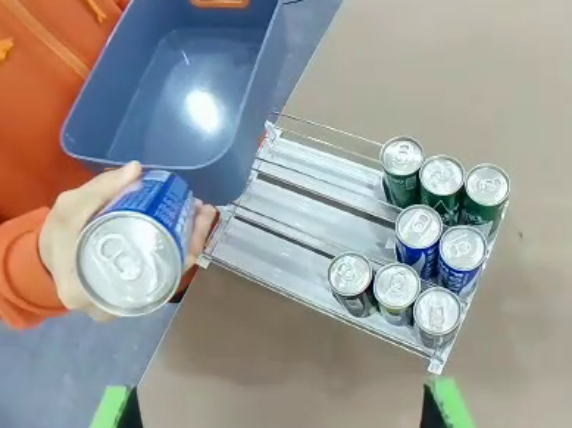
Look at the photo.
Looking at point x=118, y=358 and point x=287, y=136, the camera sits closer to point x=287, y=136.
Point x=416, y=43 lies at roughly 83 cm from the camera.
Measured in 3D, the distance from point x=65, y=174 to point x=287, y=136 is 35 cm.
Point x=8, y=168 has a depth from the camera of 56 cm.
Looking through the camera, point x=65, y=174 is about 62 cm away.
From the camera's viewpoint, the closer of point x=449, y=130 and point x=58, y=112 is point x=58, y=112.
